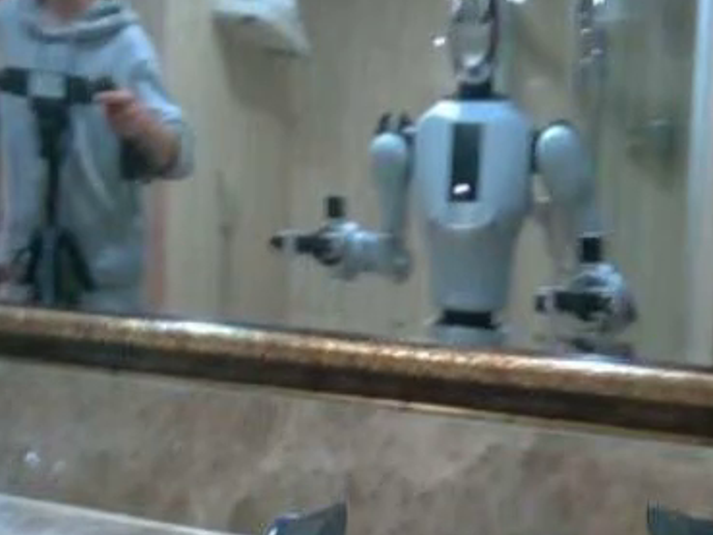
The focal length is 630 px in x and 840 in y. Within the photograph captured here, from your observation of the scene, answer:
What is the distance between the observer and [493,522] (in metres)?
0.613

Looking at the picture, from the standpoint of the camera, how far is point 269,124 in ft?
8.899

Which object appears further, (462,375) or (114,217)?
(114,217)

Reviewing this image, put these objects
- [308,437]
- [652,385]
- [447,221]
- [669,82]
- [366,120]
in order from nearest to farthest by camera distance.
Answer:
[652,385]
[308,437]
[447,221]
[669,82]
[366,120]

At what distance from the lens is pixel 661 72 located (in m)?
2.032

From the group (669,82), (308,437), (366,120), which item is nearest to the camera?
(308,437)

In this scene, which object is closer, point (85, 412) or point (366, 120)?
point (85, 412)

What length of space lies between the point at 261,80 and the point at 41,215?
3.828 ft

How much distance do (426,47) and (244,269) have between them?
1.013 m

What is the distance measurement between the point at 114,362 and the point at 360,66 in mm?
2166

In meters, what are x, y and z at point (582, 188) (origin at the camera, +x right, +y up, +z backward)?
(0.486, 0.129, -1.306)

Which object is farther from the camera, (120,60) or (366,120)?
(366,120)

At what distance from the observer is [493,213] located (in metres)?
1.338

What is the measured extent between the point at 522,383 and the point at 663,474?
150mm

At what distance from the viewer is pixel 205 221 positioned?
2373 millimetres

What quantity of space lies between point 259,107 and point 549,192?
1561mm

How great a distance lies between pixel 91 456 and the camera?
2.538ft

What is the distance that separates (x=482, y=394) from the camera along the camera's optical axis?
61.1cm

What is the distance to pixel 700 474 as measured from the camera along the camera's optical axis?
21.28 inches

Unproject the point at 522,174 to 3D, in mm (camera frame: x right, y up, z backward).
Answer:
(364, 153, -1349)

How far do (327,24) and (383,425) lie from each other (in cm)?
236.7

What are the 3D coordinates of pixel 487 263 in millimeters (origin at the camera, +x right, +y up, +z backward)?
(292, 6, -1375)

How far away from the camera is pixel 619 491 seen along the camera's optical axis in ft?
1.863
